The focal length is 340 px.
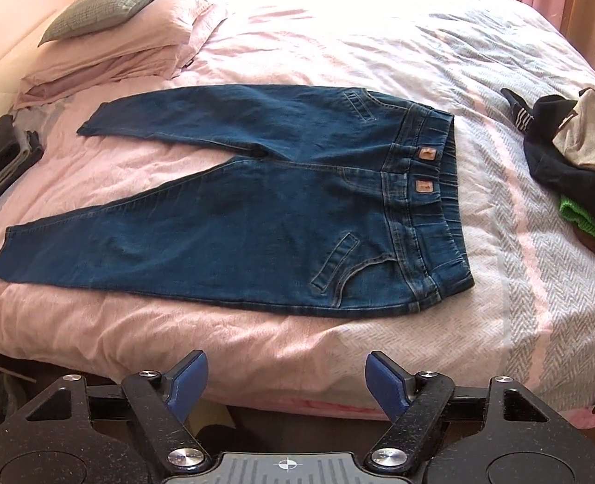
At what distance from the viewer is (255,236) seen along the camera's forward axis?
18.00 inches

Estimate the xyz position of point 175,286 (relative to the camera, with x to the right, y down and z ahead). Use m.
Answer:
(-0.159, 0.057, 0.422)

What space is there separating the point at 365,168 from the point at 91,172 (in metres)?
0.54

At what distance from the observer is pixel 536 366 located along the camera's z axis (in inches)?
12.68

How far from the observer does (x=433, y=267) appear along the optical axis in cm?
39.2

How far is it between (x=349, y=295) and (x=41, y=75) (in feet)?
4.13

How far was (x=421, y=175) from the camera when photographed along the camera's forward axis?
47.0cm

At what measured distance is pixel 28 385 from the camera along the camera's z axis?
0.85 metres

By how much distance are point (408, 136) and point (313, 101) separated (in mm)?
190

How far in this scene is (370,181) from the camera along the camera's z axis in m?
0.48

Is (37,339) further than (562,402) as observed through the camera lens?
Yes

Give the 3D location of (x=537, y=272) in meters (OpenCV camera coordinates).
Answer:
(0.331, 0.034, 0.381)

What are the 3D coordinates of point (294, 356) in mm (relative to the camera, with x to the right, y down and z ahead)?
(-3, 131, 373)

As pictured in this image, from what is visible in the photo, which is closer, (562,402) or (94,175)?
(562,402)

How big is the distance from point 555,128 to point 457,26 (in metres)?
0.53

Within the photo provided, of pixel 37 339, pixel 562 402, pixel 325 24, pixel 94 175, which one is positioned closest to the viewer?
pixel 562 402

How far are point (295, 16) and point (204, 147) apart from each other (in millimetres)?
643

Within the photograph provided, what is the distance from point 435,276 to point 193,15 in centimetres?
93.8

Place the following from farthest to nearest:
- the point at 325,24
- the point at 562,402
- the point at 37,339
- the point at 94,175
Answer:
the point at 325,24 > the point at 94,175 > the point at 37,339 > the point at 562,402

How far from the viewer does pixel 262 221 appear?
1.527 feet

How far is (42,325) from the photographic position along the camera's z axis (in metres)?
0.43

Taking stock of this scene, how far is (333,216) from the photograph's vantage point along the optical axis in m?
0.46

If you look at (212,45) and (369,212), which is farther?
(212,45)
